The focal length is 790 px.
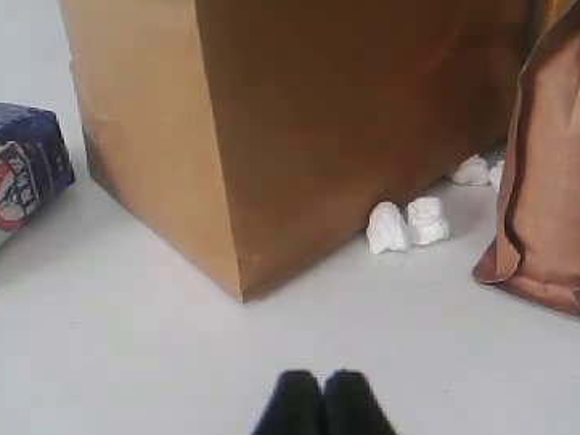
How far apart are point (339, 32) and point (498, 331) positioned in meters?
0.15

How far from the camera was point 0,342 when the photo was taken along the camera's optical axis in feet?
1.15

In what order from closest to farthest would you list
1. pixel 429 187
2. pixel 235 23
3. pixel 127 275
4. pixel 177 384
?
pixel 235 23
pixel 177 384
pixel 127 275
pixel 429 187

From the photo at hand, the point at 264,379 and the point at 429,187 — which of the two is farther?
the point at 429,187

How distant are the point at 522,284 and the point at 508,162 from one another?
0.06 m

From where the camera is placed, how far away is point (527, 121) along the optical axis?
0.32 metres

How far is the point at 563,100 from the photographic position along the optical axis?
0.993ft

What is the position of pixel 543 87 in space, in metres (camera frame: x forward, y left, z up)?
(0.305, -0.098, 0.050)

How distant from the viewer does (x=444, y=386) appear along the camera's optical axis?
0.32 metres

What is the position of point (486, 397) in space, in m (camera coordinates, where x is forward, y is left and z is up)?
(0.319, -0.079, -0.073)

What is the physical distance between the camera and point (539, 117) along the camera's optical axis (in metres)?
0.31

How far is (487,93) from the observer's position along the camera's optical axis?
43.3 centimetres

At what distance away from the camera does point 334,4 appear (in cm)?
31.6

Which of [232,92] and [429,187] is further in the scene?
[429,187]

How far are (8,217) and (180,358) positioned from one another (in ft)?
0.39

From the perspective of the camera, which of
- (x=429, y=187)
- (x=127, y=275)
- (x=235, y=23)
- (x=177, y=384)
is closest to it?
(x=235, y=23)

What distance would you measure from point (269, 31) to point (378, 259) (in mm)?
140

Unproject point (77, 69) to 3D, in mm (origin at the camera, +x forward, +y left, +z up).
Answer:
(375, 99, 69)

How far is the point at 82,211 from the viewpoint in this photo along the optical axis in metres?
0.43

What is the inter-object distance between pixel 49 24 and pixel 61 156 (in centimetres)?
25.2

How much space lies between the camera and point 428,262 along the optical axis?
389 mm

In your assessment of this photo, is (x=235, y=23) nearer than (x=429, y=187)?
Yes

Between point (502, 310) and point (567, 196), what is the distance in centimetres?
6.6
